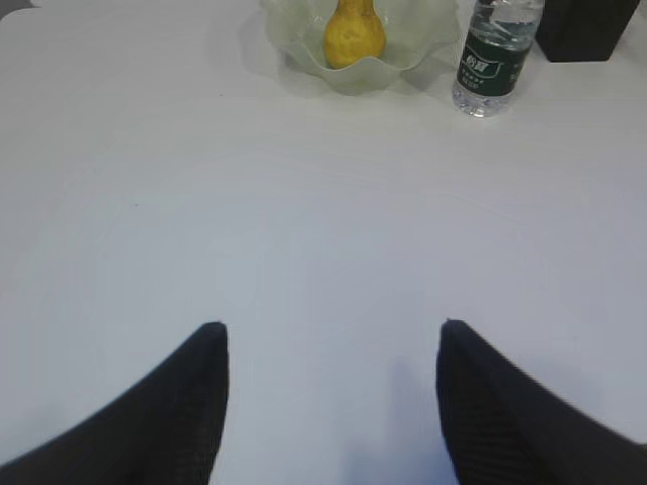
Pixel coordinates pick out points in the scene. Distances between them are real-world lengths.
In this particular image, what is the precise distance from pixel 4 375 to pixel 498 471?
0.36 meters

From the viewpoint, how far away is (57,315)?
0.37 metres

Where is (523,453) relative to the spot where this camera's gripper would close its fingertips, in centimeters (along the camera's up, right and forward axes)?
(-0.2, 2.7, -4.7)

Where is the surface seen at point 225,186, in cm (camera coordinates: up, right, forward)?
(3.6, -8.8, 44.7)

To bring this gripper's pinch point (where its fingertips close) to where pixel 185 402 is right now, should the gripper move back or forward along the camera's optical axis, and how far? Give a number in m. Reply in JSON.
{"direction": "back", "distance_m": 0.031}

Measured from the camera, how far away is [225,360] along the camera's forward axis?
0.12 metres

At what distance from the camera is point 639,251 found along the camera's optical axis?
0.41 metres

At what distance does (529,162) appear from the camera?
471 mm

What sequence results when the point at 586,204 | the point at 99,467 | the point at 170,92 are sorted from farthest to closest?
the point at 170,92
the point at 586,204
the point at 99,467

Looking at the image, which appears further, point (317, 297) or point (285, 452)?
point (317, 297)

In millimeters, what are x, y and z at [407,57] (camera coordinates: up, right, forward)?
(189, 94, 559)

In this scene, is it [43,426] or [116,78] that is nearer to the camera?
[43,426]

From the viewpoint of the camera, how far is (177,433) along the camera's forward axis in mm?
85

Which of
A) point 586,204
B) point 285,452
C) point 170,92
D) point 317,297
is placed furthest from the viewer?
point 170,92

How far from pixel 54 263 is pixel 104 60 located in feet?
0.88

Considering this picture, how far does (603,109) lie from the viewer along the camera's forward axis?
51.9 cm

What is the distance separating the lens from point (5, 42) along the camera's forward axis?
57.1 centimetres

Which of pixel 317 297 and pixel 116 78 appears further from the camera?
pixel 116 78

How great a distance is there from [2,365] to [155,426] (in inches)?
13.35

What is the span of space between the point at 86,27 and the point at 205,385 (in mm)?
613

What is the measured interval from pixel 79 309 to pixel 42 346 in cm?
3.3

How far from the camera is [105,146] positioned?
1.556 ft

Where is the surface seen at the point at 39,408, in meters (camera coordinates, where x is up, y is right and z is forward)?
(-0.120, -0.185, 0.328)

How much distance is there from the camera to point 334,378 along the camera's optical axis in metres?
0.34

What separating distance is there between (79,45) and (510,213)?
0.50m

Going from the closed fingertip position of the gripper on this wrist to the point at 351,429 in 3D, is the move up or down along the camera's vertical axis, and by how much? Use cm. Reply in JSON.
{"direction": "down", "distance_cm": 10.0}

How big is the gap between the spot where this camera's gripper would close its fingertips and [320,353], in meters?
0.24
